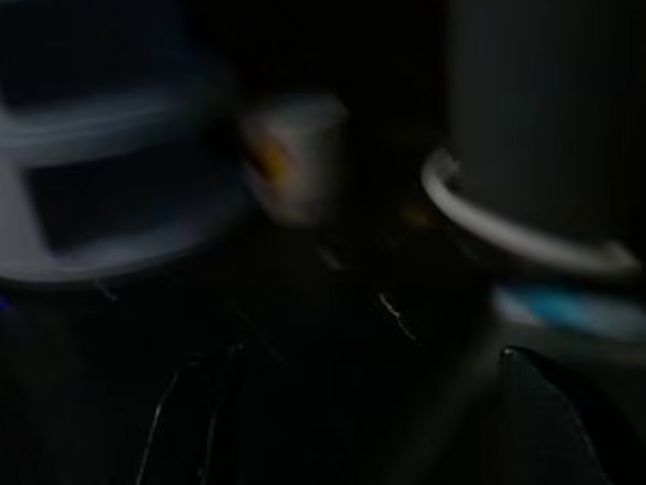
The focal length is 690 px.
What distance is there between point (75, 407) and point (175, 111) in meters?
0.21

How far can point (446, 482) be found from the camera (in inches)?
12.81

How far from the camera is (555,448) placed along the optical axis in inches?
3.50

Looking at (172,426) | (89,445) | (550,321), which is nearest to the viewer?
(172,426)

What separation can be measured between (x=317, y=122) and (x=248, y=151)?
5.8cm

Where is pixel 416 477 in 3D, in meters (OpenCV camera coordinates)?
(0.044, 0.110, 0.320)

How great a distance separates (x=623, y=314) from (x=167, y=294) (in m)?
0.28

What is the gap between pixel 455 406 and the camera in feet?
1.18

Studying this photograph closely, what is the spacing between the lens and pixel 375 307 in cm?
40.7

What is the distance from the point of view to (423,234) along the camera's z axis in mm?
488

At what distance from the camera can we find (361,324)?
39.3cm

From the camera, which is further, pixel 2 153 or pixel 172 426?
pixel 2 153

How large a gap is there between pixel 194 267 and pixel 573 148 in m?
0.26

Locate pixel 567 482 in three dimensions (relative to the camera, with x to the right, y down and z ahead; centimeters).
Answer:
(3.0, 3.0, 8.4)

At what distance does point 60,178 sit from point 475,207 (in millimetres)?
267

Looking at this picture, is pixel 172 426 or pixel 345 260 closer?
pixel 172 426

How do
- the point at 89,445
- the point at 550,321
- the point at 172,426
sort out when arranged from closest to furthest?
the point at 172,426 < the point at 89,445 < the point at 550,321

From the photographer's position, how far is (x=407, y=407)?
334 mm

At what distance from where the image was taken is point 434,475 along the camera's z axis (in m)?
0.33

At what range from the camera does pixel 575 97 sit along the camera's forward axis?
1.184 ft

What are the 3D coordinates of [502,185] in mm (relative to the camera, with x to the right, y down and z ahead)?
(103, -32, 396)

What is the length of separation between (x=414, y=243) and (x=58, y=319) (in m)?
0.24

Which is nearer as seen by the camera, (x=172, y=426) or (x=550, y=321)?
(x=172, y=426)
